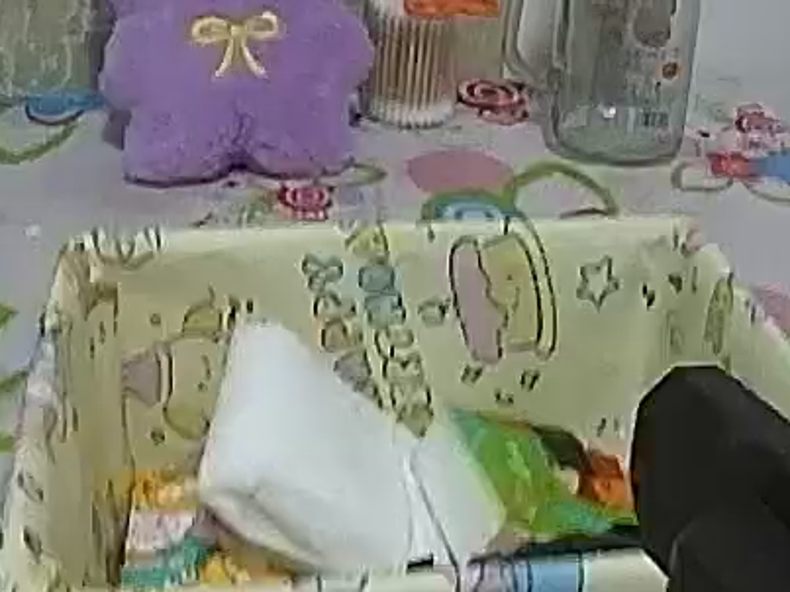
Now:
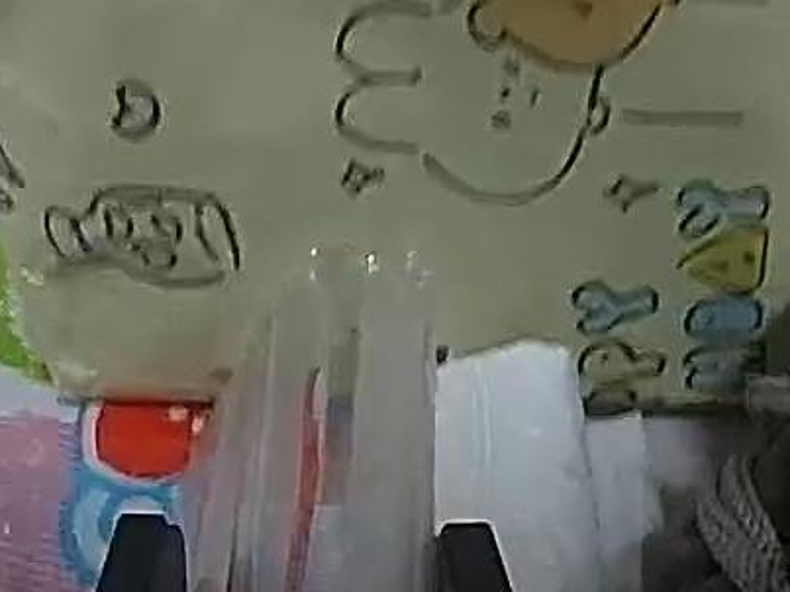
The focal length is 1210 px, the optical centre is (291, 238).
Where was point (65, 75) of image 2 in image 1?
out of view
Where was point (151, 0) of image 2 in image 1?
out of view
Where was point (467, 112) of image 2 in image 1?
out of view
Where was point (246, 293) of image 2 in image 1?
out of view
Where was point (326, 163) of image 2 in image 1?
out of view
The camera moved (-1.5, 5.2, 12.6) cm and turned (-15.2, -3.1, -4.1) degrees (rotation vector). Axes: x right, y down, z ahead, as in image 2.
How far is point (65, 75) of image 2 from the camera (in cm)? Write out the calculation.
Match in image 1: out of view, so can't triangulate
Depth by eye ≈ 12.5 cm
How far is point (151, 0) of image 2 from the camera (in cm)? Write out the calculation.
Match in image 1: out of view, so can't triangulate
Depth by eye ≈ 11.8 cm
